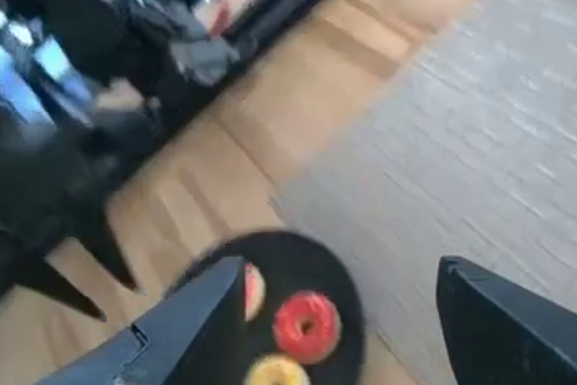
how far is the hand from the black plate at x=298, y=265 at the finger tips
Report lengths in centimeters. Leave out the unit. 31.8
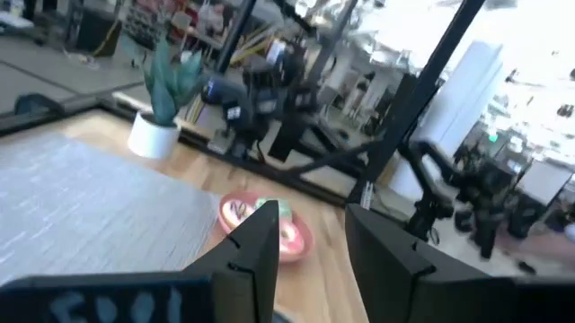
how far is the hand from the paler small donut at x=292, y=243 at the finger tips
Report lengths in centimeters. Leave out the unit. 43.3
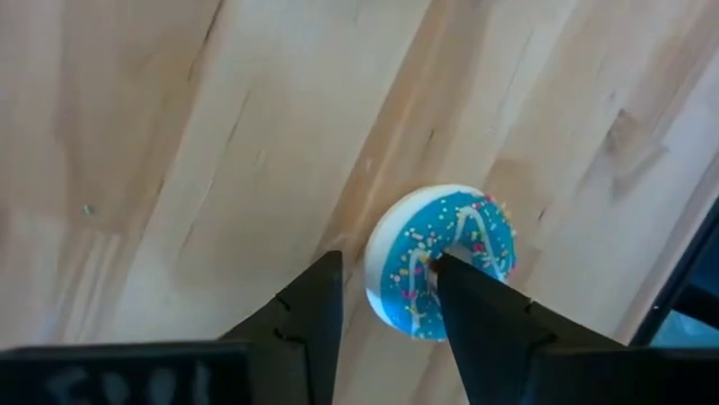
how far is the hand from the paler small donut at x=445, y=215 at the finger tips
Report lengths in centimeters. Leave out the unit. 2.3
